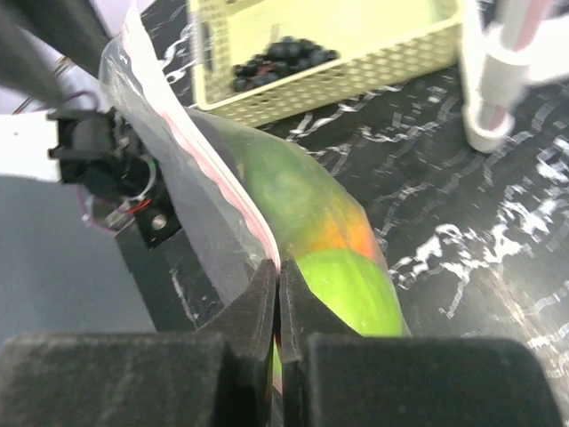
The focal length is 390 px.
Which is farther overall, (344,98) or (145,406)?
(344,98)

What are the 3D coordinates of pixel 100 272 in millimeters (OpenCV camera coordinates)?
(-264, 84, 547)

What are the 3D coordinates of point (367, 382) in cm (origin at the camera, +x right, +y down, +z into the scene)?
(0.7, 1.4, 3.2)

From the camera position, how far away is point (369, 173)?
0.43 meters

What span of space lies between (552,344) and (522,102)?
236mm

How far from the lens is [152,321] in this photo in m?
0.50

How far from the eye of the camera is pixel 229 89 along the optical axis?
497 mm

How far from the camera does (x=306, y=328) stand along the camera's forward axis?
0.272 feet

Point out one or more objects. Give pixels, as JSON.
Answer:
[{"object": "zipper", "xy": [212, 160]}]

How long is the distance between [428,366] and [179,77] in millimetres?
607

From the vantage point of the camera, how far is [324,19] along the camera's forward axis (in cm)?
49.8

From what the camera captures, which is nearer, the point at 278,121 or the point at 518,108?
the point at 518,108

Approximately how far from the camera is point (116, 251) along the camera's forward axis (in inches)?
21.43

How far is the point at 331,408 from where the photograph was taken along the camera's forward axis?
3.0 centimetres

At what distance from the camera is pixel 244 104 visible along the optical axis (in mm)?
442

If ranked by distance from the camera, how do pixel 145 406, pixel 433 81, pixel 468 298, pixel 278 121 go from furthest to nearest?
pixel 278 121 → pixel 433 81 → pixel 468 298 → pixel 145 406

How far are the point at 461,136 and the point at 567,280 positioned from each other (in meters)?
0.17

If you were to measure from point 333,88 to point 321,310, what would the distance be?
380mm
